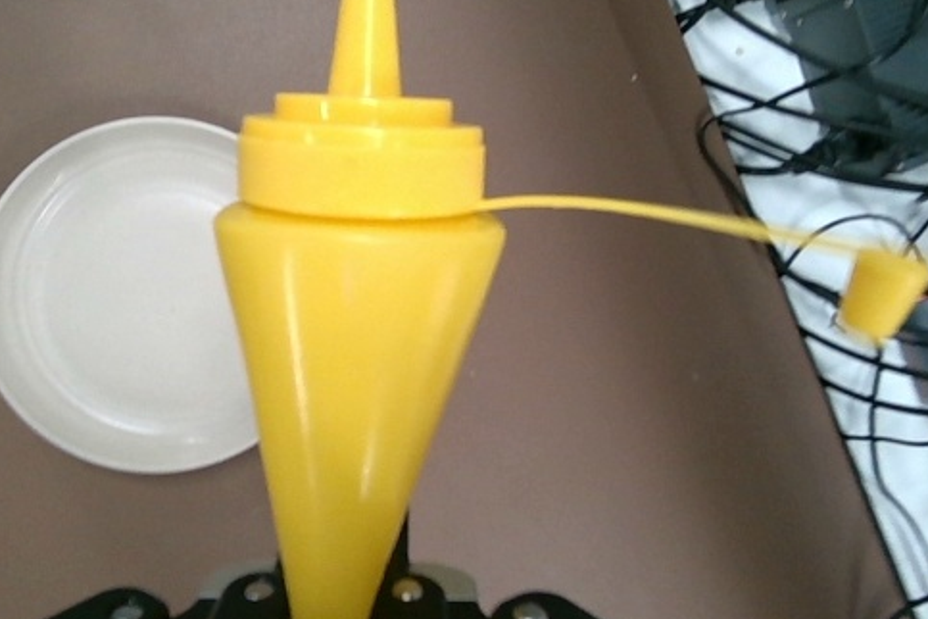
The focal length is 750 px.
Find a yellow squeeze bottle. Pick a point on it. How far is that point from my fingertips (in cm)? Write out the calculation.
Where the fingertips would meet: pixel (355, 537), depth ≈ 16.4 cm
Yellow squeeze bottle: pixel (358, 248), depth ≈ 9.7 cm
Ahead = object depth - fingertip depth = 9.7 - 16.4 = -6.7 cm
Right of the fingertips ≈ 0.5 cm
Down from the fingertips ≈ -6.2 cm
Straight-line distance = √(ahead² + right² + down²) = √((-6.7)² + 0.5² + (-6.2)²) = 9.1 cm
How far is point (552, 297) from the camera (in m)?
0.487
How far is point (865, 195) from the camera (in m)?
0.526
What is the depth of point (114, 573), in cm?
43.7
